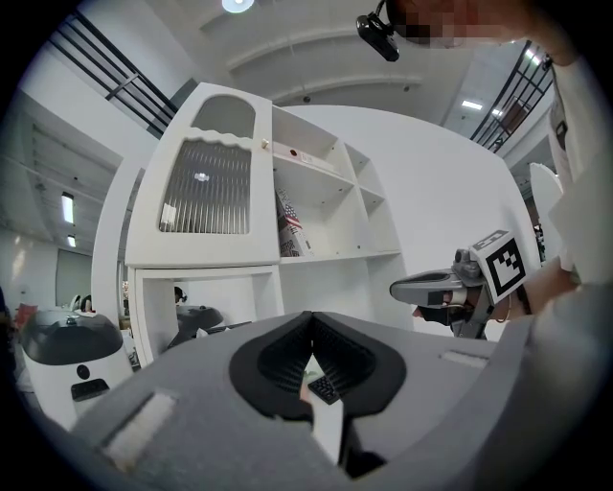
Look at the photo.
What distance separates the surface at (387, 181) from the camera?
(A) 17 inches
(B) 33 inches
(B)

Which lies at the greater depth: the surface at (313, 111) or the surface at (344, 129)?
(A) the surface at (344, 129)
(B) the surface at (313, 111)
(B)

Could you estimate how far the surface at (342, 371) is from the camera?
3 inches.

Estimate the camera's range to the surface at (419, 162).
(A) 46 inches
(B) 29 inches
(B)

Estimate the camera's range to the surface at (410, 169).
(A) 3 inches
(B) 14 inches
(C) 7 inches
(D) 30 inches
(D)

